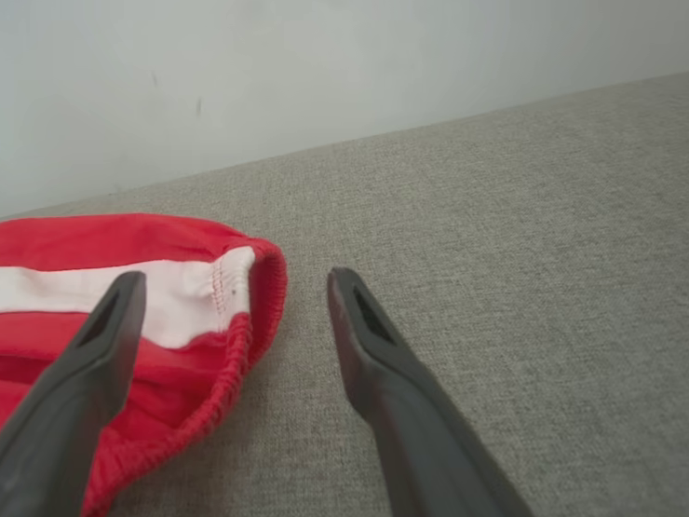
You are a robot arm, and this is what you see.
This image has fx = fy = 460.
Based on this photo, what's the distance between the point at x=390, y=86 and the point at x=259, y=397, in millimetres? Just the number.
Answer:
349
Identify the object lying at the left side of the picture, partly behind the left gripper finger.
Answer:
It is a piece of red fabric with a white stripe, possibly a garment.
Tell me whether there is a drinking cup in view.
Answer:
No, there is no drinking cup in view.
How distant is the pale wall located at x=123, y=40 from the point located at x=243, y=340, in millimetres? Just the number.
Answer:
369
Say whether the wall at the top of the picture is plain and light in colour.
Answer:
Yes, plain and light.
